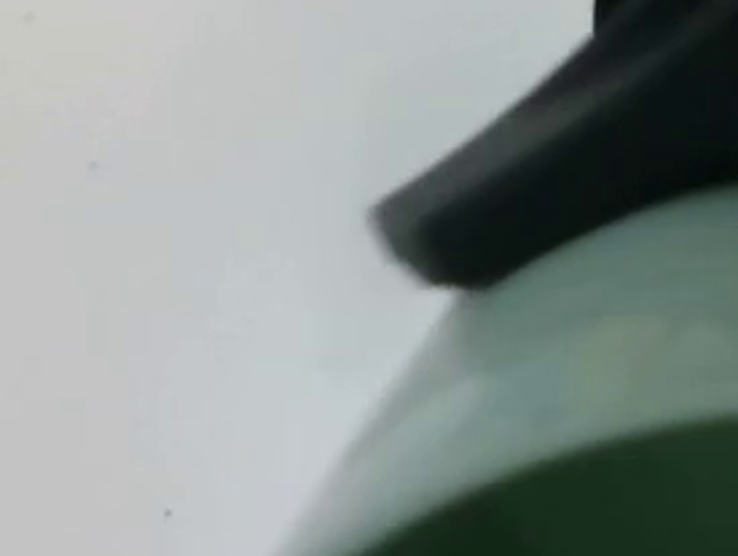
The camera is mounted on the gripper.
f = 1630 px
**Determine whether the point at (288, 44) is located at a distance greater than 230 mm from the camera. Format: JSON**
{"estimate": true}

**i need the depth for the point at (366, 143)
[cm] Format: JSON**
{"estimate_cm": 51.7}

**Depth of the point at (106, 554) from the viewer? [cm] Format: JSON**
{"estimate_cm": 38.3}

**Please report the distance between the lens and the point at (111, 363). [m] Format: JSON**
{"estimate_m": 0.414}

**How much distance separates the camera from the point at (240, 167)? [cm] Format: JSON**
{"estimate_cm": 47.9}

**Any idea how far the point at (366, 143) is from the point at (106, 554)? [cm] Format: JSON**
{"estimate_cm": 18.1}

